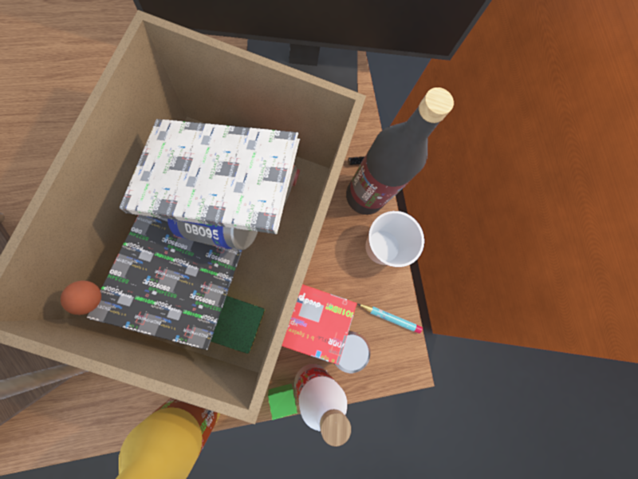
**Can you tell me whether the spot at pixel (x=368, y=9) or the book at pixel (x=167, y=284) is closer to the camera?**
the book at pixel (x=167, y=284)

**At what distance from the camera does the box at pixel (x=319, y=324) appear?**
approximately 387 millimetres

**So how far away from us is the bottle at pixel (x=396, y=155) in this picture?**
approximately 435 millimetres

**How far into the scene is the spot at pixel (x=451, y=382), counting from the camera?**
approximately 1302 millimetres

**What distance is there between the box at pixel (x=319, y=324) and the spot at pixel (x=169, y=148)?**
approximately 291 millimetres

**Is the spot at pixel (x=169, y=148) or is the spot at pixel (x=157, y=103) the farther one from the camera?**
the spot at pixel (x=157, y=103)

